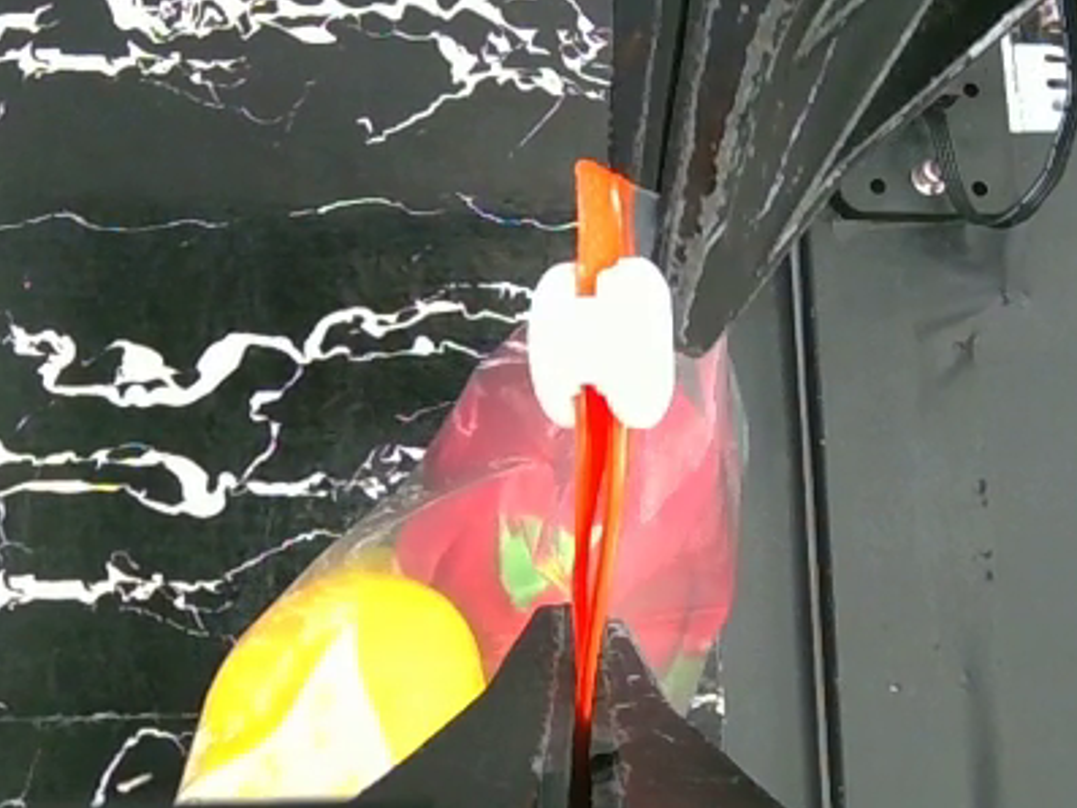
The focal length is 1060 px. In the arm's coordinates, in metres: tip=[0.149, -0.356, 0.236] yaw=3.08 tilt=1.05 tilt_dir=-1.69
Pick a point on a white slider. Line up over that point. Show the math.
White slider: at (611, 337)
Going straight down, the gripper lands at: (529, 674)
Offset right in the image ≈ -0.004 m
Offset up in the image ≈ 0.025 m
Image right, in the arm's axes = (cos(yaw), sin(yaw)) = (cos(3.08), sin(3.08)) = (-0.998, 0.062)
Image up, in the arm's axes = (-sin(yaw), cos(yaw)) = (-0.062, -0.998)
Move = offset right × image right + offset up × image up = -0.004 × (-0.998, 0.062) + 0.025 × (-0.062, -0.998) = (0.002, -0.025) m
Target = tip + move = (0.149, -0.356) + (0.002, -0.025) = (0.151, -0.381) m
Distance to move = √(0.002² + (-0.025)²) = 0.025 m
Lined up before moving (within 0.02 m)? 0.025 ≥ 0.02, so no
